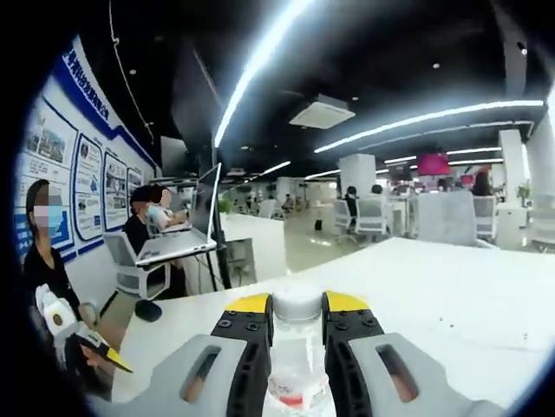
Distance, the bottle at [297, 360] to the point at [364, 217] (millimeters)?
2761 mm

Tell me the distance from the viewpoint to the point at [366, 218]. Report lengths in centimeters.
273.2 cm

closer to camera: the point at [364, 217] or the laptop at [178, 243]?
the laptop at [178, 243]

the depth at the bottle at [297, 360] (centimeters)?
23.0 cm

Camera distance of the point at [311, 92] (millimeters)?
2652 mm

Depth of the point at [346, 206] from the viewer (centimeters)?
328.5 cm

